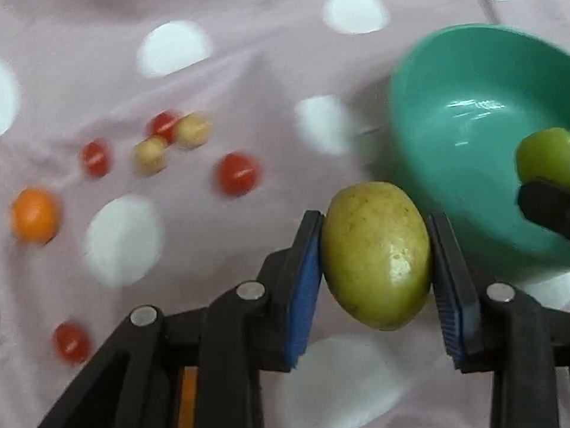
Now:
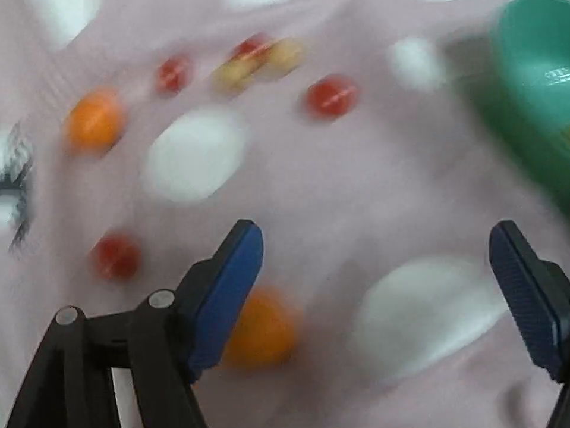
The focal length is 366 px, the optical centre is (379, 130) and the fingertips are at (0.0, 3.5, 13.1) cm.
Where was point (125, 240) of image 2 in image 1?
[78, 324]
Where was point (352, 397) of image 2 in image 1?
out of view
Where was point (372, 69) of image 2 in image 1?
[279, 133]
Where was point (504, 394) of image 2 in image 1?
out of view
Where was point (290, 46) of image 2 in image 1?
[198, 119]
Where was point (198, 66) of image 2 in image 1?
[117, 148]
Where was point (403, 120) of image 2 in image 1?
[310, 188]
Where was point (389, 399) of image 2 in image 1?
out of view
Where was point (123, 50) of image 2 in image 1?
[48, 139]
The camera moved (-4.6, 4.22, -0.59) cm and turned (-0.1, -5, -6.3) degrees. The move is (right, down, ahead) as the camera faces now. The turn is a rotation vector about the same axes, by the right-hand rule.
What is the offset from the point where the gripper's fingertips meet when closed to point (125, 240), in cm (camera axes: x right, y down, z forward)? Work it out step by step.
Match in image 1: (78, 324)
Lens distortion: too large to triangulate
Estimated depth ~ 17.0 cm
Right of the camera ~ -15.0 cm
Down from the camera ~ 6.5 cm
From the fingertips = (right, down, depth) - fingertips = (-15.0, 6.5, 17.0) - (0.0, 3.5, 13.1) = (-15.0, 3.0, 3.9) cm
Is that point where the fingertips would close? no
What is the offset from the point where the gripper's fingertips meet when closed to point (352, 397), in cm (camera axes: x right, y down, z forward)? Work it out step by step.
Match in image 1: out of view, so can't triangulate
Estimated depth ~ 12.8 cm
Right of the camera ~ -1.2 cm
Down from the camera ~ 11.6 cm
From the fingertips = (right, down, depth) - fingertips = (-1.2, 11.6, 12.8) - (0.0, 3.5, 13.1) = (-1.2, 8.1, -0.3) cm
Is that point where the fingertips would close? no
